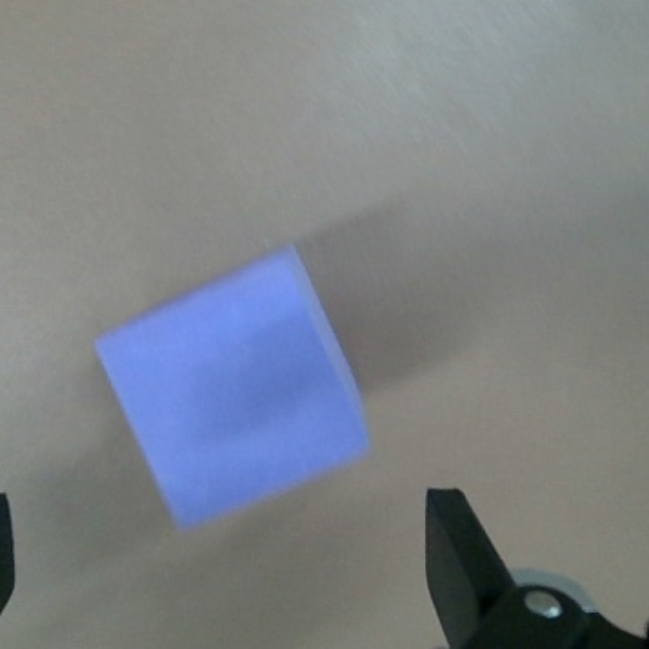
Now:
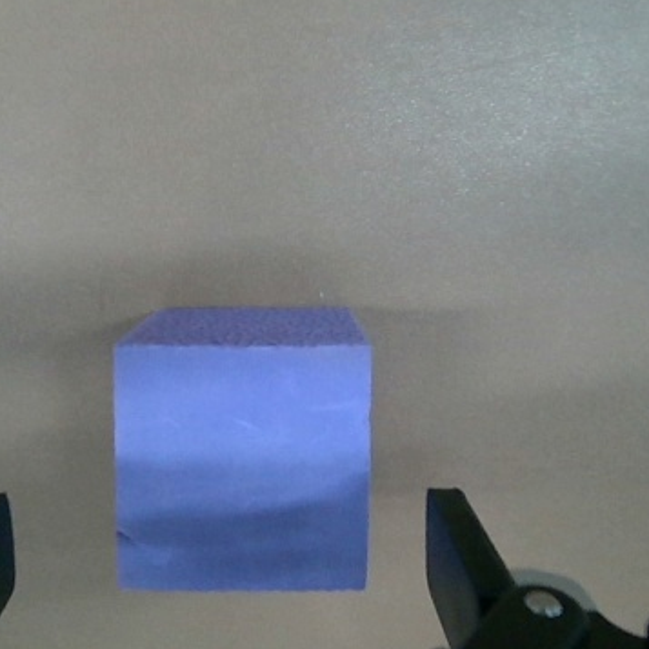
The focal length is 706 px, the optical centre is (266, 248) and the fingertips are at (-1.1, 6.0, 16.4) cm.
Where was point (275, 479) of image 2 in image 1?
[260, 389]
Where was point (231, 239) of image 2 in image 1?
[176, 230]
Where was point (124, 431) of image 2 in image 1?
[128, 403]
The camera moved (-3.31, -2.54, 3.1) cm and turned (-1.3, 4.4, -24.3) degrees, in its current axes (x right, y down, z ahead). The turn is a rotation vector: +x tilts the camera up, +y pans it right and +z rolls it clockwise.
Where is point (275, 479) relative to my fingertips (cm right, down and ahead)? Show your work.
Match in image 1: (260, 389)
Lens distortion: small
Without the rotation = (260, 389) rotated by (1.3, -4.4, 24.3) degrees = (153, 347)
Shift in y = 347 − 479 = -132 px
Pixels from centre = 347 − 248 = 99 px
Depth = (focal length × move down − pixels from centre × move ahead) / shift = (706 × (-2.54) − 99 × 3.1) / (-132) = (-1793.24 − 306.9) / (-132) = -2100.14 / (-132) = 15.9 cm
Right of the camera = (x − centre x) × depth / focal length = (275 − 266) × 15.9 / 706 = 0.2 cm
Down from the camera = (y − centre y) × depth / focal length = (479 − 248) × 15.9 / 706 = 5.2 cm
From the fingertips = (right, down, depth) − fingertips = (0.2, 5.2, 15.9) − (-1.1, 6.0, 16.4) = (1.3, -0.8, -0.5) cm
If I closed now, would that point be between the fingertips? yes
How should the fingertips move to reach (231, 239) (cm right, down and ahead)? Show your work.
Match in image 1: (176, 230)
Lens distortion: small
Without the rotation = (176, 230) rotated by (1.3, -4.4, 24.3) degrees = (141, 167)
Shift in x = 141 − 231 = -90 px
Pixels from centre = 141 − 266 = -125 px
Depth = (focal length × move right − pixels from centre × move ahead) / shift = (706 × (-3.31) − (-125) × 3.1) / (-90) = (-2336.86 − (-387.5)) / (-90) = -1949.36 / (-90) = 21.7 cm
Right of the camera = (x − centre x) × depth / focal length = (231 − 266) × 21.7 / 706 = -1.1 cm
Down from the camera = (y − centre y) × depth / focal length = (239 − 248) × 21.7 / 706 = -0.3 cm
From the fingertips = (right, down, depth) − fingertips = (-1.1, -0.3, 21.7) − (-1.1, 6.0, 16.4) = (0.0, -6.3, 5.3) cm
If I closed now, would that point be between the fingertips? no
